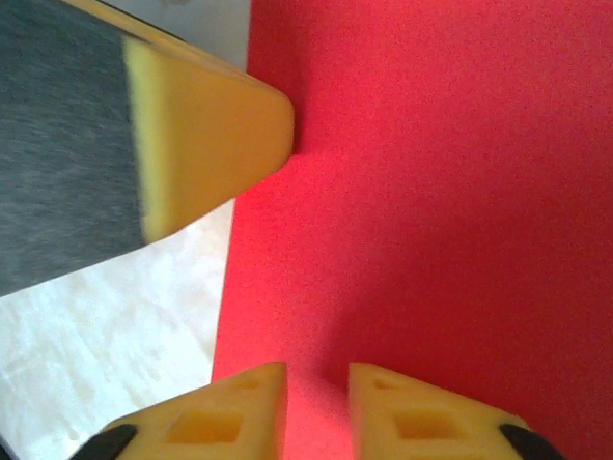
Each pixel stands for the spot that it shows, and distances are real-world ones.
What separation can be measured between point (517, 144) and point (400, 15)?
34mm

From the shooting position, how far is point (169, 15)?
0.386 ft

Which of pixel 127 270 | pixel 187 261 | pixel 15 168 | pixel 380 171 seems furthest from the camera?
pixel 127 270

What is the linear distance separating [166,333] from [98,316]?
0.047 m

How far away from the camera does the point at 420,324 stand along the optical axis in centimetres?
8.6

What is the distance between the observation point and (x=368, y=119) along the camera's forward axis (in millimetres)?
86

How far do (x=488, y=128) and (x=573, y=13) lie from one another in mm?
21

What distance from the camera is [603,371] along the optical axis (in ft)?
0.222

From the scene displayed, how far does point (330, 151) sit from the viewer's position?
0.092m

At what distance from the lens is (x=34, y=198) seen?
2.64 inches

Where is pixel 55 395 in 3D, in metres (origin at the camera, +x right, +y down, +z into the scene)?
(-0.131, 0.087, 0.215)

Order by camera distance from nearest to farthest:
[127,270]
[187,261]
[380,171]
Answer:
[380,171], [187,261], [127,270]

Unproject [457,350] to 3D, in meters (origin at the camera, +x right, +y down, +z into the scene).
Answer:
(0.031, 0.025, 0.082)

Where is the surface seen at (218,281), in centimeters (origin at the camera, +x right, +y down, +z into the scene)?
(-2.6, 1.5, 12.3)

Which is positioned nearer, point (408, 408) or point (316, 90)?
point (408, 408)

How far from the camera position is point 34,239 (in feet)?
0.230

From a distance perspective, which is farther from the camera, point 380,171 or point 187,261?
point 187,261

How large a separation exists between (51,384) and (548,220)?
0.243 metres

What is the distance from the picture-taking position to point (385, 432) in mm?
62

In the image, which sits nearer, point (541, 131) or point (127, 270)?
point (541, 131)

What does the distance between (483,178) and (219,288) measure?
3.22 inches

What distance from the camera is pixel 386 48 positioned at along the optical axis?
0.081m
